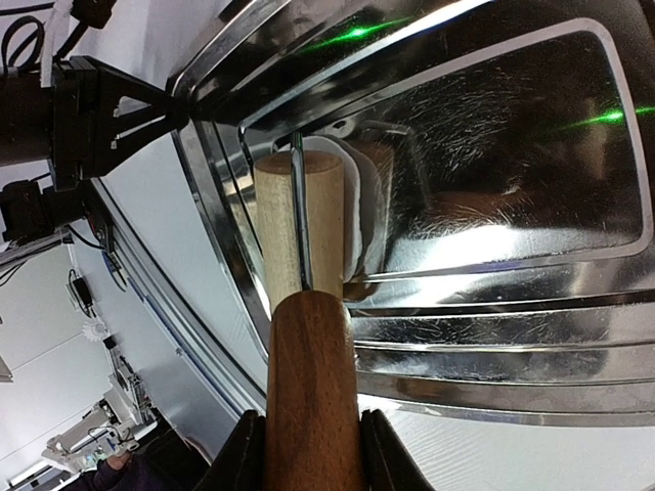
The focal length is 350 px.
Which one is less deep in the scene, pixel (564, 433) or pixel (56, 392)?
Pixel (564, 433)
Report the depth value at pixel (325, 288).
16.2 cm
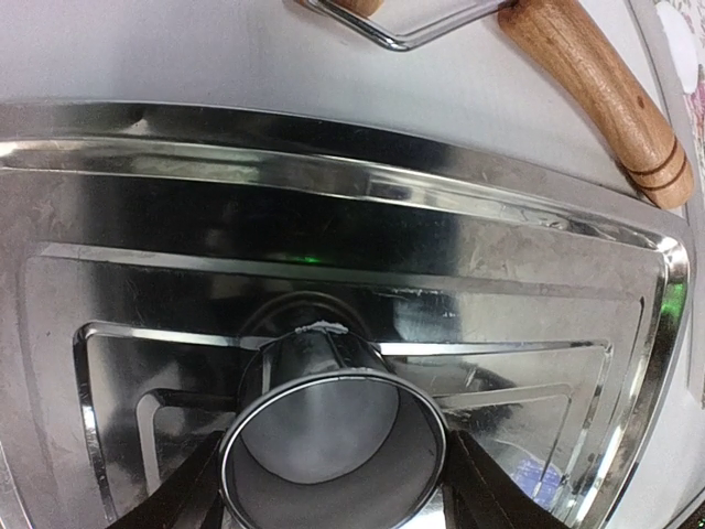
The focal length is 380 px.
Which one is less deep in the scene, pixel (69, 262) or pixel (614, 292)?
Pixel (69, 262)
Report the depth value at pixel (78, 444).
10.0 cm
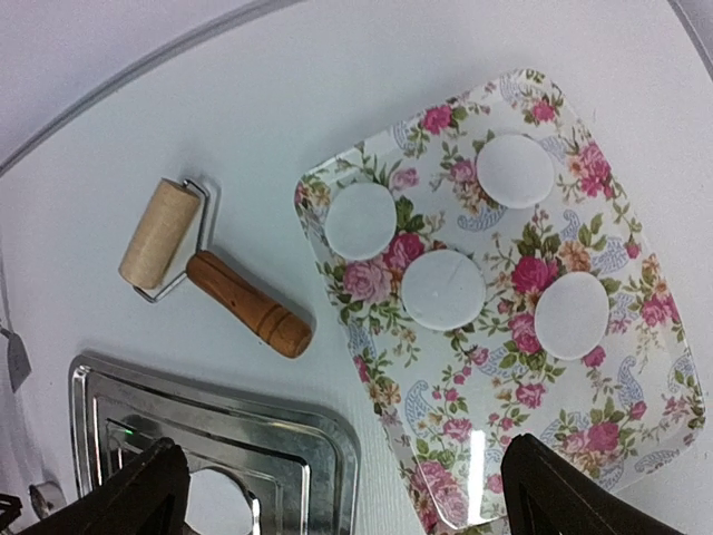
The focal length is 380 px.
Which one is less deep in the scene, pixel (87, 168) or pixel (430, 184)?
Pixel (430, 184)
Report the depth value at pixel (276, 519).
26.7 cm
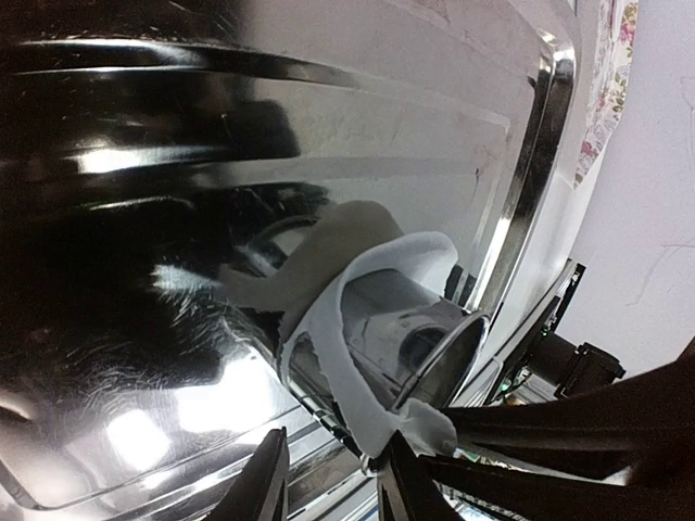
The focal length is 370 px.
Which one is less deep in the scene, pixel (392, 147) or pixel (288, 29)?
Pixel (288, 29)
Report the depth value at pixel (269, 325).
9.5 cm
